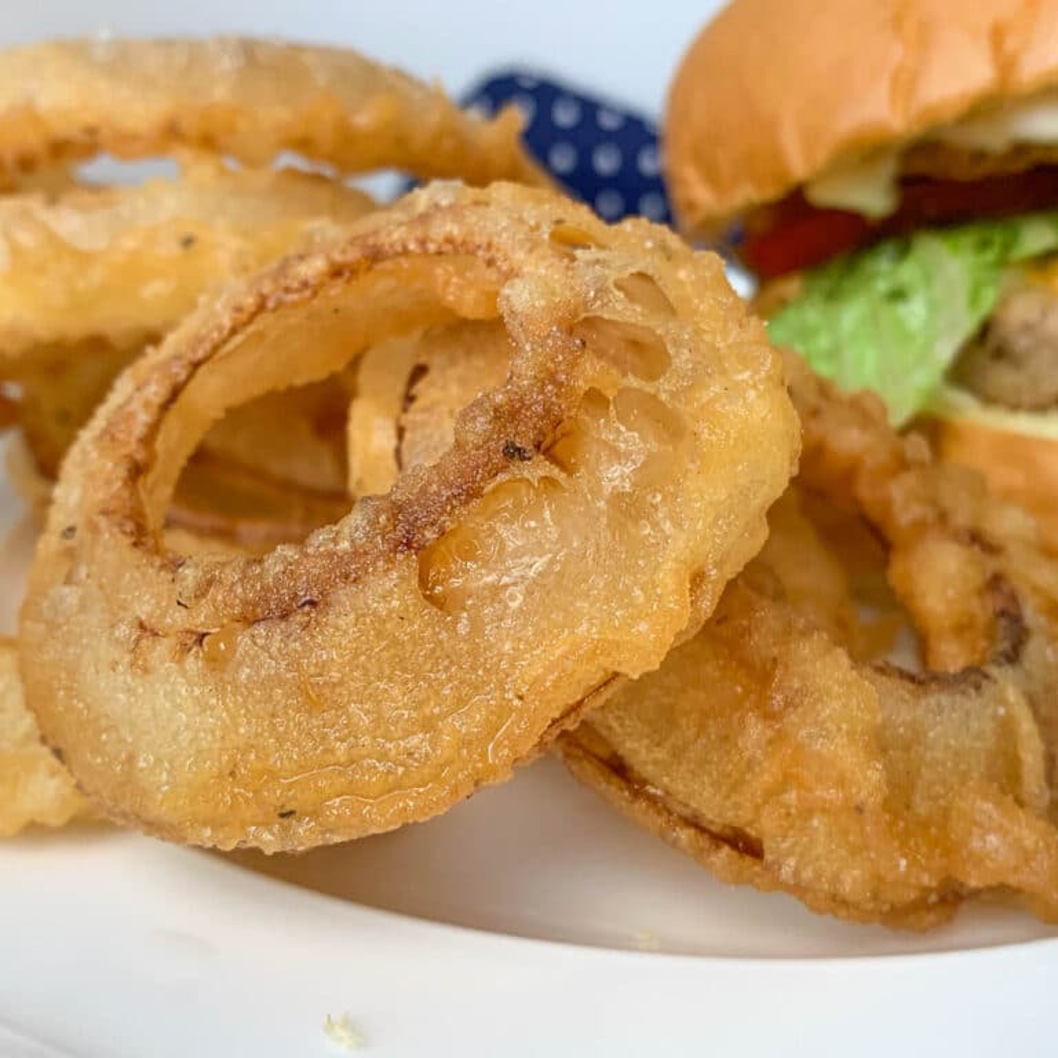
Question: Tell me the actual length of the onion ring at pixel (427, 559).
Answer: approximately 8.0 centimeters

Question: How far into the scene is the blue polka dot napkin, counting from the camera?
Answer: approximately 37.6 centimeters

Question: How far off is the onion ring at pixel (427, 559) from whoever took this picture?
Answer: approximately 18.0 centimeters

